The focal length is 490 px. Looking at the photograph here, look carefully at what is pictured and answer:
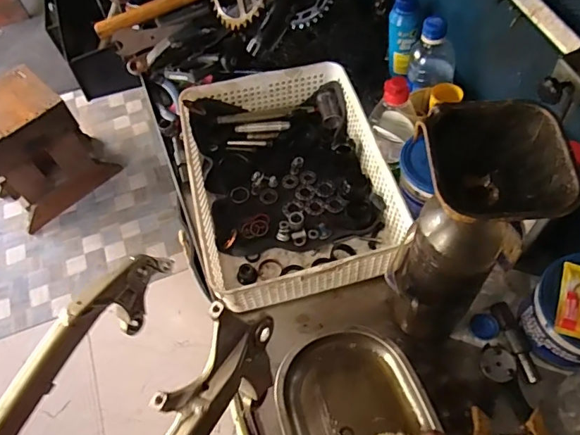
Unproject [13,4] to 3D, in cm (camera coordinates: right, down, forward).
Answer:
(-126.4, -97.3, 222.9)

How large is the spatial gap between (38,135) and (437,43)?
1.295m

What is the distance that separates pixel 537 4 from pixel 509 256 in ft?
0.854

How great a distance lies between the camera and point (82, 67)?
3.619 feet

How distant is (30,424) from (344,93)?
48.44 inches

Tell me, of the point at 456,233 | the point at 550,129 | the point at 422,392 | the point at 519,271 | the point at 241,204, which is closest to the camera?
the point at 550,129

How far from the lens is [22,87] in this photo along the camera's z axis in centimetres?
146.2

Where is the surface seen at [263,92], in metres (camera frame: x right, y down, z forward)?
(-0.039, -0.187, 0.730)

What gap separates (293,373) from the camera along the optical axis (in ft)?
1.801

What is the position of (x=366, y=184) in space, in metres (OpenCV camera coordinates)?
(0.105, -0.046, 0.669)

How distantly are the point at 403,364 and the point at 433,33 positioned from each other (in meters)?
0.409

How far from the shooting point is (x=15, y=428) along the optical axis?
409mm

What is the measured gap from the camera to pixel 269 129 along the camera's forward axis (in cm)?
74.3

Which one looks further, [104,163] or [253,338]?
[104,163]

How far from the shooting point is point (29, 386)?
0.414 m

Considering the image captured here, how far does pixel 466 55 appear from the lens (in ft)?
2.106

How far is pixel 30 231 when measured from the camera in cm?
168.3

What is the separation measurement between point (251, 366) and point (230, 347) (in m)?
0.044

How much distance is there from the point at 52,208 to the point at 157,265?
1.385 metres

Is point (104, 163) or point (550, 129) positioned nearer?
point (550, 129)

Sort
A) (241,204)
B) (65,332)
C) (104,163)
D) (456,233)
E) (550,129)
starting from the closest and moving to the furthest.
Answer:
1. (550,129)
2. (456,233)
3. (65,332)
4. (241,204)
5. (104,163)

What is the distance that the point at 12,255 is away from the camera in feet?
5.495

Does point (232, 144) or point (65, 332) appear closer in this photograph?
point (65, 332)
